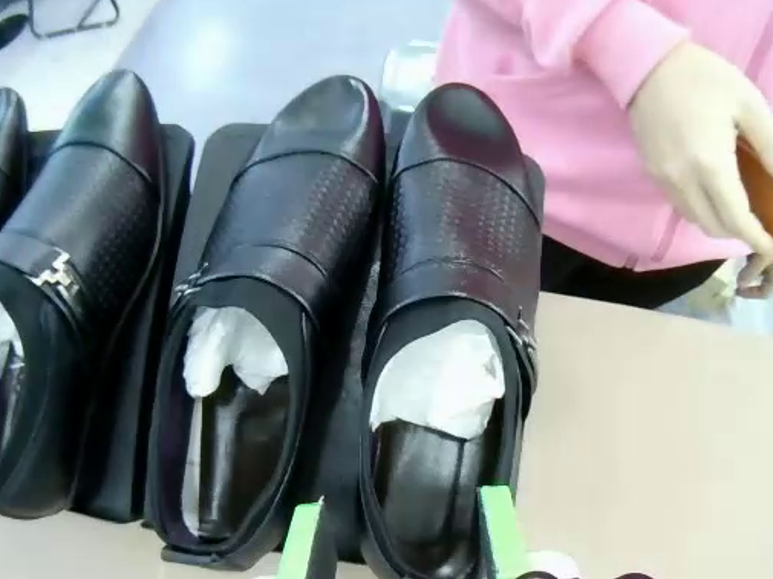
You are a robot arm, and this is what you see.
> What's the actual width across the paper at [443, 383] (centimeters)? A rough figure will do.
Looks like 5 cm.
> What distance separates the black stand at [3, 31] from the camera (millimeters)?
Depth: 1814 mm.
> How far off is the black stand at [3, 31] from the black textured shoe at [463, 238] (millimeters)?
My estimate is 2934 mm.
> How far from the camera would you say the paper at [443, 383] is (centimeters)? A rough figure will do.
Roughly 21 cm.
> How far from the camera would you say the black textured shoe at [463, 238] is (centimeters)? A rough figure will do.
Depth: 23 cm.
